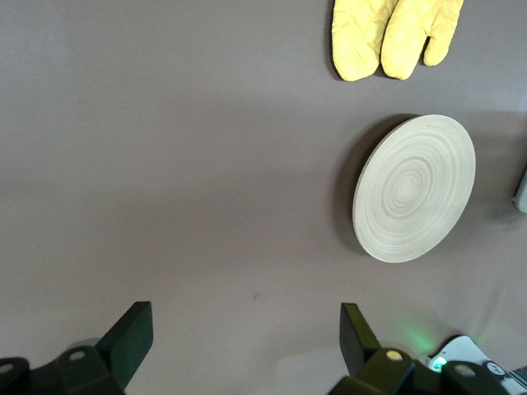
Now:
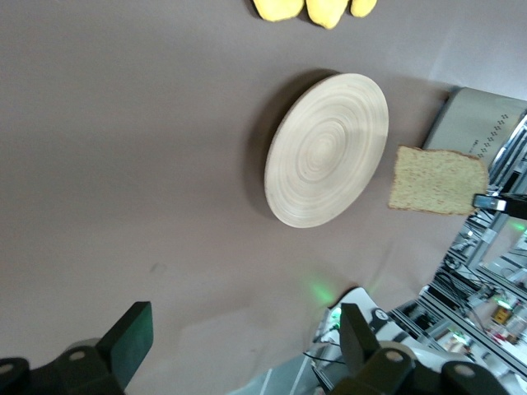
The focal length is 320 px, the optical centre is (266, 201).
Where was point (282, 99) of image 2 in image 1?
[364, 144]
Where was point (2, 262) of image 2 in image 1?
[147, 282]
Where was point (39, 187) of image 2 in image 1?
[176, 223]
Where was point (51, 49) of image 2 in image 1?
[191, 123]
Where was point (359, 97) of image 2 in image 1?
[440, 135]
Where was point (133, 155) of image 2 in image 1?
[243, 198]
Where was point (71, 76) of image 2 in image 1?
[202, 140]
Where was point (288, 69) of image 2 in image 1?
[369, 117]
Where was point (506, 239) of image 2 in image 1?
out of view
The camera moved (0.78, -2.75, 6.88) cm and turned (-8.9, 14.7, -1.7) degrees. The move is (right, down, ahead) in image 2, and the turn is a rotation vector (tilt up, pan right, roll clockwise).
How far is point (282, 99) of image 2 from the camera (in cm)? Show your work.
Match in image 1: (364, 144)
Lens distortion: small
With the camera's turn undone = (364, 144) rotated by (8.9, -14.7, 1.7) degrees = (283, 96)
Shift in y = 96 - 99 = -3 px, too small to triangulate
Depth by eye ≈ 51.4 cm
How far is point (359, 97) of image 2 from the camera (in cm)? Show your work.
Match in image 1: (440, 135)
Lens distortion: small
With the camera's turn undone = (440, 135) rotated by (8.9, -14.7, 1.7) degrees = (352, 94)
Shift in x = 352 - 359 = -7 px, too small to triangulate
Depth by eye ≈ 56.9 cm
